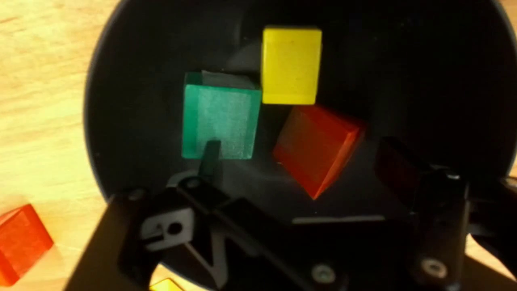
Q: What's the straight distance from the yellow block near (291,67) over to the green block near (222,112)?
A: roughly 4.0 cm
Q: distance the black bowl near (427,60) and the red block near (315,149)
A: roughly 7.1 cm
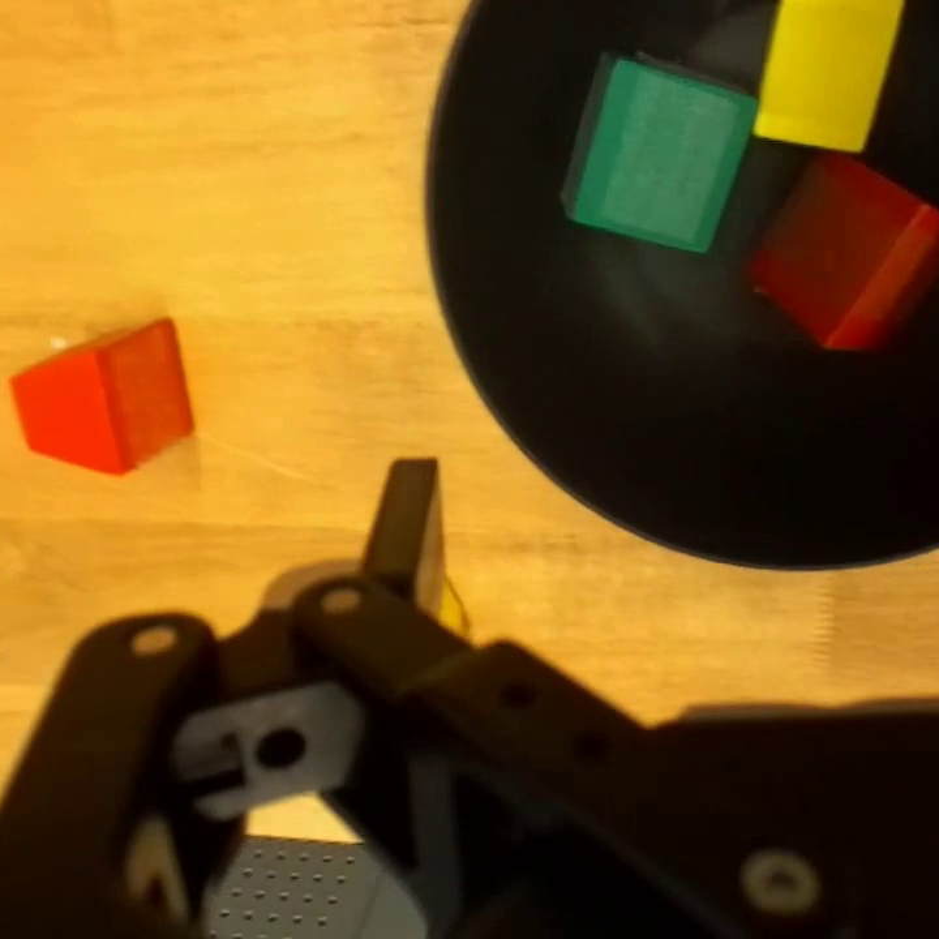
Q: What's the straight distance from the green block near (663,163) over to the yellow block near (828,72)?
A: roughly 4.4 cm
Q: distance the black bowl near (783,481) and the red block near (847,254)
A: roughly 6.1 cm
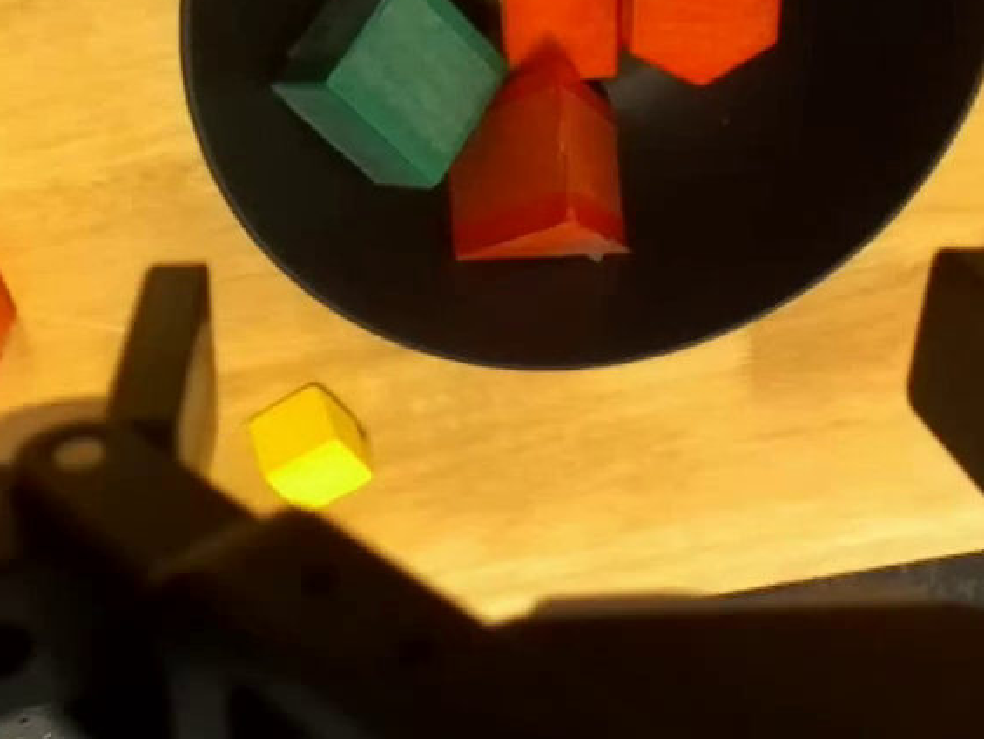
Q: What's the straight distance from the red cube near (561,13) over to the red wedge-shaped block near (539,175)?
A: roughly 3.9 cm
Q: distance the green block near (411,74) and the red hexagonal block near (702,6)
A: roughly 6.9 cm
